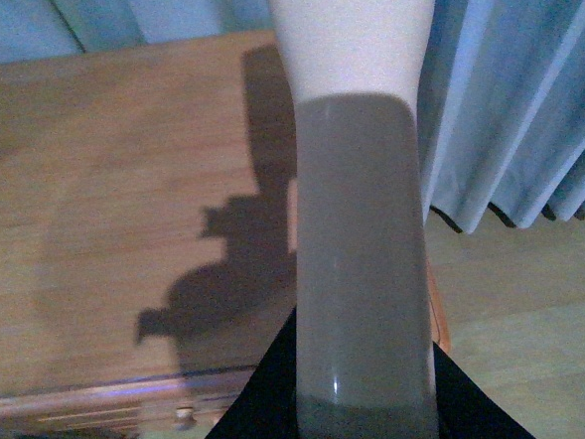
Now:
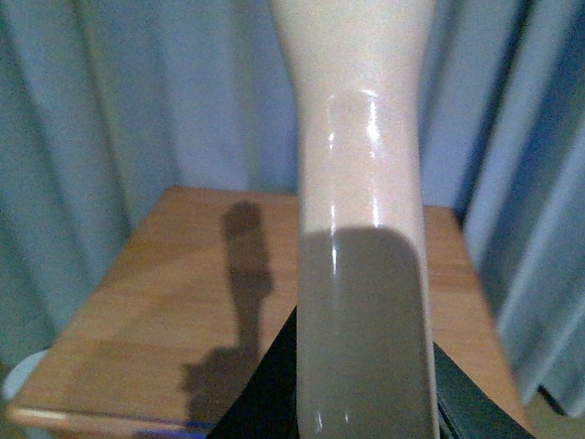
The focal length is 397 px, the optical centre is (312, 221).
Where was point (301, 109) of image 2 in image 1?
moved
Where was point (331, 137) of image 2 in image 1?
moved
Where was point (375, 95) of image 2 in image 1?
moved
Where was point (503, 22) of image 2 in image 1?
out of view
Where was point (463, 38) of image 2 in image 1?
out of view
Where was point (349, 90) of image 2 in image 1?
moved
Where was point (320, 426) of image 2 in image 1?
moved
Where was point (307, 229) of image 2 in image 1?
moved
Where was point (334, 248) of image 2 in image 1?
moved
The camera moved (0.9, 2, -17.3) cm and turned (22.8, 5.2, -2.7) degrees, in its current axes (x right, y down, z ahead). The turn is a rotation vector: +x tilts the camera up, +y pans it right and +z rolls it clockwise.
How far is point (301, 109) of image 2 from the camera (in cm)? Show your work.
Match in image 1: it moved, so can't triangulate
Depth ~ 8.4 cm
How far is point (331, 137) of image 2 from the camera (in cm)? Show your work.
Match in image 1: it moved, so can't triangulate
Depth ~ 7.6 cm
